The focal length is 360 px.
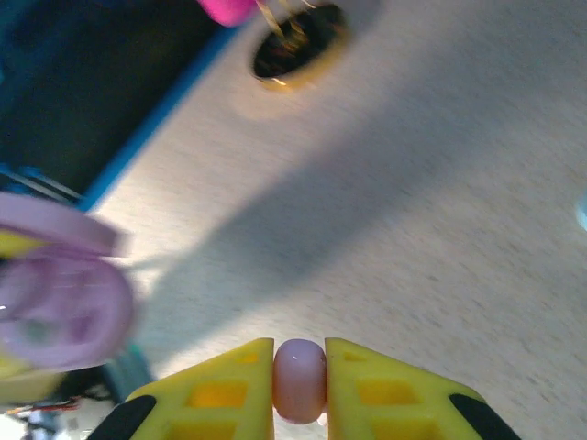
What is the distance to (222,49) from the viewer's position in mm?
649

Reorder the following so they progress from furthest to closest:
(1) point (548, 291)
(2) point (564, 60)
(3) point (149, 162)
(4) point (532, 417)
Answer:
(3) point (149, 162) > (2) point (564, 60) > (1) point (548, 291) > (4) point (532, 417)

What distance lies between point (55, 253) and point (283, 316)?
25.0cm

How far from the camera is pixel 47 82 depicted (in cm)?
55.4

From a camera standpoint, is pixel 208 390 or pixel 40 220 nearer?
pixel 208 390

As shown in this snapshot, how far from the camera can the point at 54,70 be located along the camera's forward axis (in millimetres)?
553

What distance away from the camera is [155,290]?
458 millimetres

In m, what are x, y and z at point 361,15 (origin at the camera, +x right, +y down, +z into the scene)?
(0.095, -0.297, 0.506)

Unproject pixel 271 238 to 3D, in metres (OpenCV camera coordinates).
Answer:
(-0.027, 0.017, 0.407)

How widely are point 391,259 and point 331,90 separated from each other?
252mm

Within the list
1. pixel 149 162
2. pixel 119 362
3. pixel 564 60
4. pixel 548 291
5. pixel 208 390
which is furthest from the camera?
pixel 149 162

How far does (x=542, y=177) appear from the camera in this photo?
301 mm

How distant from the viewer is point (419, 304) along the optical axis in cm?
30.3

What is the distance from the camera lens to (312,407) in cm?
8.3

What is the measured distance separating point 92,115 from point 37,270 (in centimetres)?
58.4

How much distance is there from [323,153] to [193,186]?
0.661 feet

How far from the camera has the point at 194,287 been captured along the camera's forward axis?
1.408 feet

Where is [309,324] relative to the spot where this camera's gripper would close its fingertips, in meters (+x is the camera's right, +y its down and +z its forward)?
(0.013, 0.061, 0.248)

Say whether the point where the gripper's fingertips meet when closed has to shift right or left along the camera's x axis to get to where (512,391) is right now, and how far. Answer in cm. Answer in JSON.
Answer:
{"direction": "right", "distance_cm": 15.1}

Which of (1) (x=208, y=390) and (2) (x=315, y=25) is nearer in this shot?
(1) (x=208, y=390)

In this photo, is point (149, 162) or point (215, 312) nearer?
point (215, 312)

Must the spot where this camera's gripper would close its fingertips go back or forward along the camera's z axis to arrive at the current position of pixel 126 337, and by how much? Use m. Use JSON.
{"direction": "forward", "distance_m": 0.032}

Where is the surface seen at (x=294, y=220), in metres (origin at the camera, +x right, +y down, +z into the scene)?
(0.000, -0.004, 0.403)

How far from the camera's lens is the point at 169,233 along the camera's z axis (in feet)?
1.62

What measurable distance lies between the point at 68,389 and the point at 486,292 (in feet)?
1.54

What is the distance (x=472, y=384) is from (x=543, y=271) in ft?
0.33

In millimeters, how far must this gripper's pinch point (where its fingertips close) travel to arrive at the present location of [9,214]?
89
